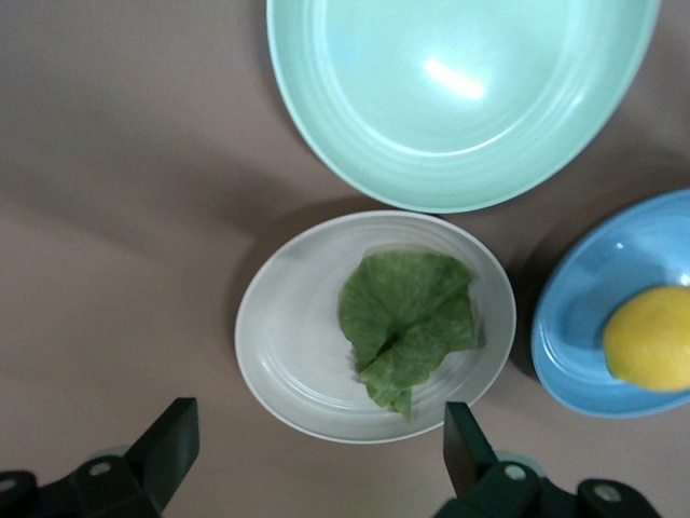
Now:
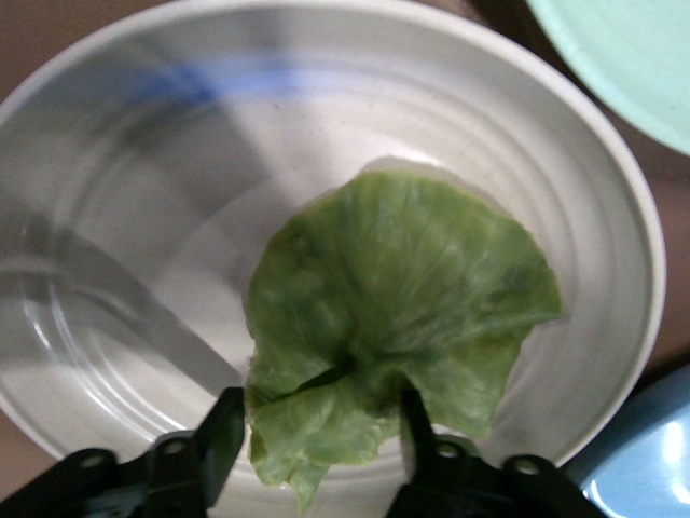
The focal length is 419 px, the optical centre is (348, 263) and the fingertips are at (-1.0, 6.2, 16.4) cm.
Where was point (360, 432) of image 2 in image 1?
[413, 366]
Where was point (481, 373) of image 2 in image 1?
[452, 317]
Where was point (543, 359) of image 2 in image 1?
[482, 298]
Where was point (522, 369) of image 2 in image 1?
[476, 306]
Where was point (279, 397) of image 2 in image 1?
[370, 362]
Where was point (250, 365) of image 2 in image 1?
[352, 354]
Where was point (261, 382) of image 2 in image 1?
[360, 359]
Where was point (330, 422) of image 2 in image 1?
[396, 364]
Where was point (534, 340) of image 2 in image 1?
[472, 291]
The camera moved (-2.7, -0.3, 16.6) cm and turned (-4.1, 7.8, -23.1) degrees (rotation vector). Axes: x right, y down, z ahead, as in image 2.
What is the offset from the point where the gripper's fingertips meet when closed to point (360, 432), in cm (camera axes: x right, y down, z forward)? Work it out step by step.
In image 1: (413, 366)
Lens distortion: small
Corrected for the turn = (413, 366) rotated by (4.1, -7.8, 23.1) degrees = (318, 341)
Disparity in y = 341 - 432 = -91 px
Pixels from centre = 341 - 263 = 78 px
Depth = (focal length · move down - pixels from centre · move ahead) / disparity = (419 · (-0.3) - 78 · 16.6) / (-91) = (-125.7 - 1294.8) / (-91) = -1420.5 / (-91) = 15.6 cm
Right of the camera = (x - centre x) · depth / focal length = (360 - 348) · 15.6 / 419 = 0.4 cm
Down from the camera = (y - centre y) · depth / focal length = (432 - 263) · 15.6 / 419 = 6.3 cm
From the fingertips = (right, down, depth) - fingertips = (0.4, 6.3, 15.6) - (-1.0, 6.2, 16.4) = (1.4, 0.1, -0.8) cm
Between the fingers? yes
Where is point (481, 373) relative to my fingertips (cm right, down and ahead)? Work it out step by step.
In image 1: (452, 317)
Lens distortion: small
Corrected for the turn = (452, 317) rotated by (4.1, -7.8, 23.1) degrees = (371, 311)
Disparity in x = 371 - 481 = -110 px
Pixels from centre = 371 - 348 = 23 px
Depth = (focal length · move right - pixels from centre · move ahead) / disparity = (419 · (-2.7) - 23 · 16.6) / (-110) = (-1131.3 - 381.8) / (-110) = -1513.1 / (-110) = 13.8 cm
Right of the camera = (x - centre x) · depth / focal length = (481 - 348) · 13.8 / 419 = 4.4 cm
Down from the camera = (y - centre y) · depth / focal length = (373 - 263) · 13.8 / 419 = 3.6 cm
From the fingertips = (right, down, depth) - fingertips = (4.4, 3.6, 13.8) - (-1.0, 6.2, 16.4) = (5.4, -2.6, -2.6) cm
Between the fingers? no
